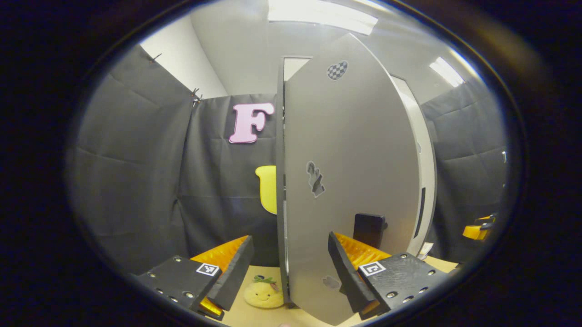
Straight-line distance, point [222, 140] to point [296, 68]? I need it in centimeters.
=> They're about 71.7 centimeters apart.
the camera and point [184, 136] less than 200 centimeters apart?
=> yes
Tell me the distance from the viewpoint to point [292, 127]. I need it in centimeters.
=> The camera is 31.1 centimeters from point [292, 127].
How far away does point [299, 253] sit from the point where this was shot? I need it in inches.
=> Roughly 10.1 inches from the viewpoint.
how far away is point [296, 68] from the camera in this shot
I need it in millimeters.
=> 357 millimeters, roughly.
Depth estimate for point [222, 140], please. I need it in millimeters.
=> About 872 millimeters from the camera.
